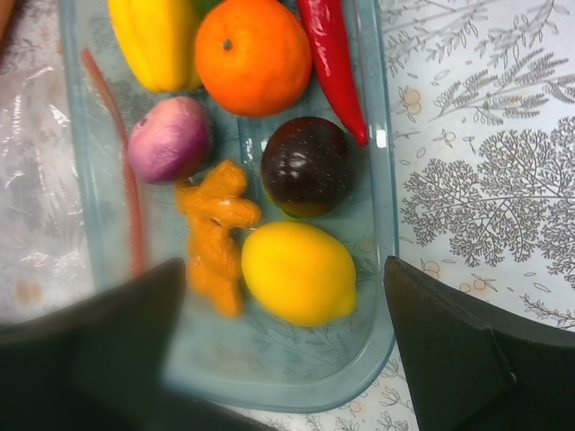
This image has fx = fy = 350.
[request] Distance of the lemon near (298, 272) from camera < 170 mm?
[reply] No
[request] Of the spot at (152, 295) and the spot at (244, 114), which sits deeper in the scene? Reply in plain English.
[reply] The spot at (244, 114) is the farther one.
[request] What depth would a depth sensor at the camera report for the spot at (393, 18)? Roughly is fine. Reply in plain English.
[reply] It's about 235 mm away.
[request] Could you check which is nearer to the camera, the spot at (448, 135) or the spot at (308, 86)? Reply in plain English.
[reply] Going with the spot at (448, 135).
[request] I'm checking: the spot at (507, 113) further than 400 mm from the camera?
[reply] No
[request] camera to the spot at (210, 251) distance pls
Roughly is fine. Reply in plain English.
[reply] 291 mm from the camera.
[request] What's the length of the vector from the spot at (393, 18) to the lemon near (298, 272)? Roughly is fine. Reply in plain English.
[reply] About 181 mm.
